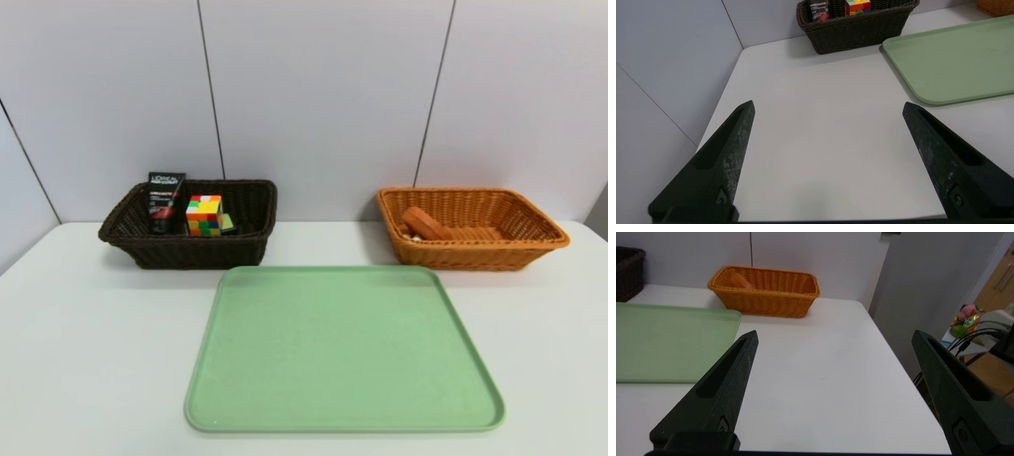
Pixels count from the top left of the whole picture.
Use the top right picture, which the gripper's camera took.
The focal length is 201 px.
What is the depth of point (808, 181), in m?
0.292
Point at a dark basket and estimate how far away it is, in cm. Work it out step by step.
Location: (852, 34)
Opposite edges: (801, 27), (904, 24)
Span in the image = sqrt((904 - 801)^2 + (27 - 24)^2) = 103 px
Physical span: about 26.0 cm
Distance = focal length * physical span / span in the image = 201 * 26.0 / 103 = 50.7 cm
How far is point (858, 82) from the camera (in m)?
0.441
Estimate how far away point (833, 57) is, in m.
0.537
